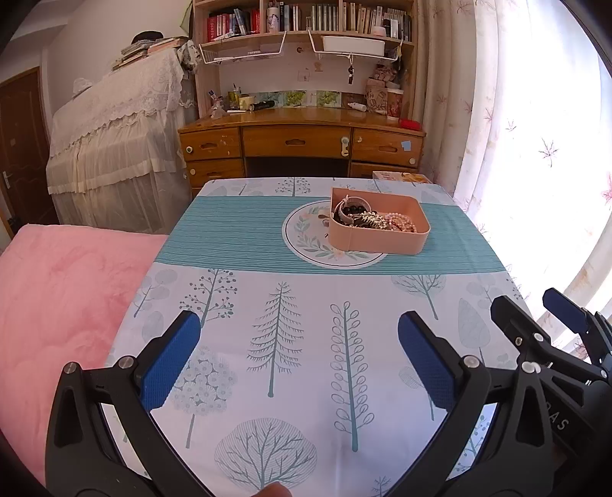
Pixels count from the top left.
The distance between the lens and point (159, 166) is 1013 mm.
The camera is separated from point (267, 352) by 246 mm.
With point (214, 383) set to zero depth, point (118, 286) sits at 249 mm.
